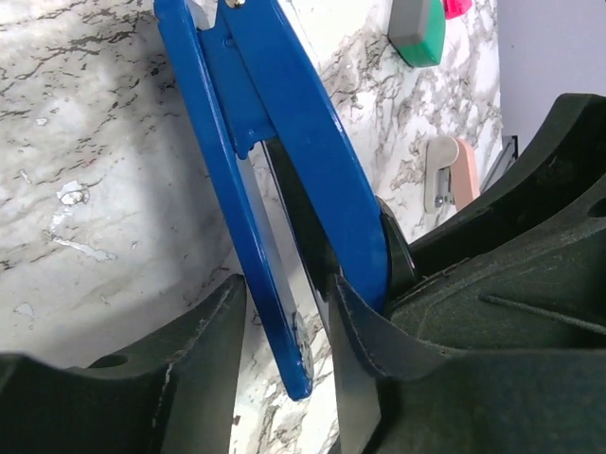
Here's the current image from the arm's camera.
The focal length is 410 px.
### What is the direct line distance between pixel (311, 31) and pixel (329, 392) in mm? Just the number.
205

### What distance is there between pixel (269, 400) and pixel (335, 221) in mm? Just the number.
113

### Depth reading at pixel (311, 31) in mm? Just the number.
205

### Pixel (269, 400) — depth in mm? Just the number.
204

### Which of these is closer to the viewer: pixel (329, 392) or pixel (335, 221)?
pixel (335, 221)

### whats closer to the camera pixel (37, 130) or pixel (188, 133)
pixel (37, 130)

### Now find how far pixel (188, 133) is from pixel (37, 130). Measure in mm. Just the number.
51

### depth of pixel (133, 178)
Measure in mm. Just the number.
136

